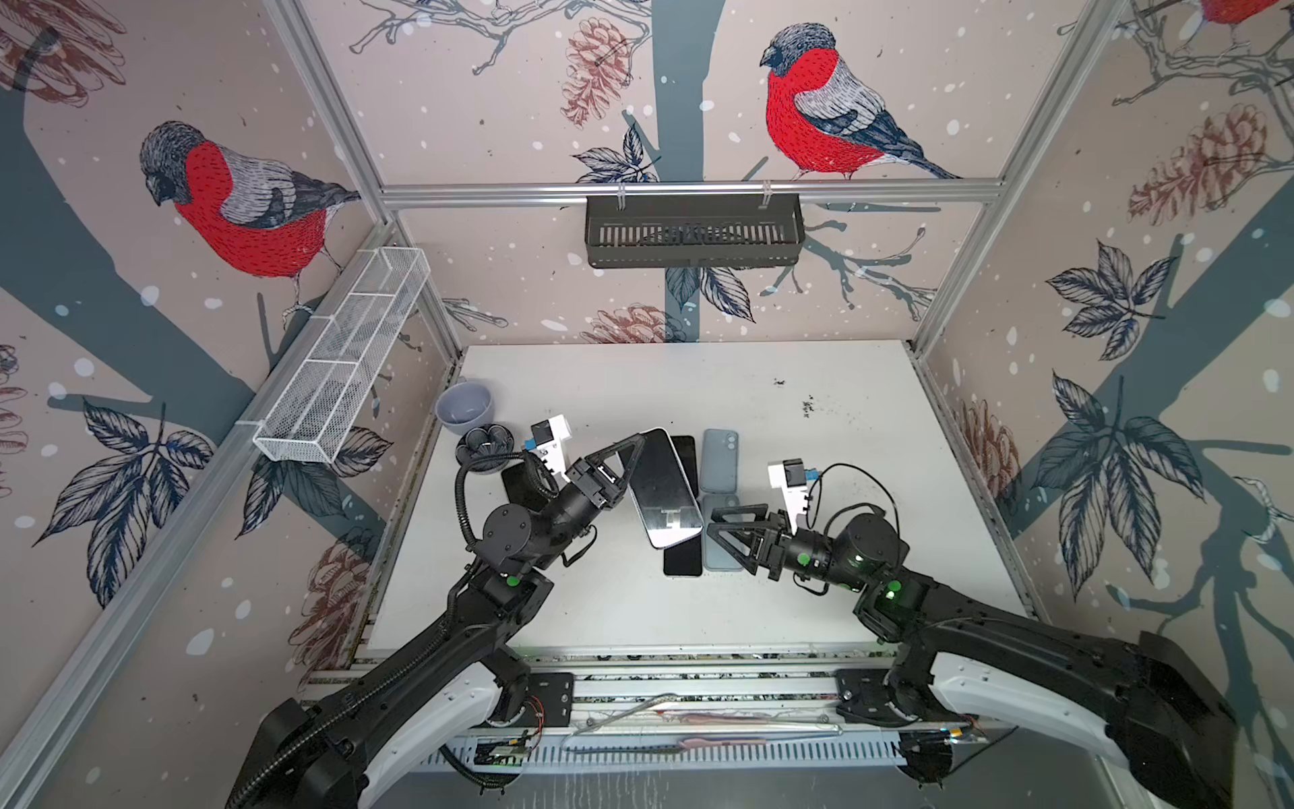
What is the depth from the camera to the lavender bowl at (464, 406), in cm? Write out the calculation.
Edge pixels: (437, 416), (490, 396)
Real size ≈ 11.8 cm
Size in pixels = √((490 − 437)² + (416 − 396)²) = 57 px
Focal length ≈ 490 px
Distance = focal length × real size / size in pixels = 490 × 11.8 / 57 = 101.4 cm
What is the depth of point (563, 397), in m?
1.151
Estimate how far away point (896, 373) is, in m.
1.210
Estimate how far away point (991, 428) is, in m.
1.011
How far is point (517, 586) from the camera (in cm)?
58.4
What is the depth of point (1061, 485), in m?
0.831
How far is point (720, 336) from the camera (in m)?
1.278
